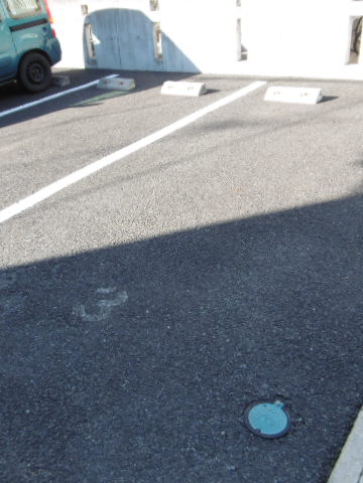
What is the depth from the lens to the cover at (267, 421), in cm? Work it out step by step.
Opposite edges: (245, 419), (290, 419)
Real size across the line of sight ~ 15.4 cm
Size in the image = 290 - 245 = 45 px
Focal length ~ 450 px
Depth = focal length * real size / size in the image = 450 * 15.4 / 45 = 154.0 cm
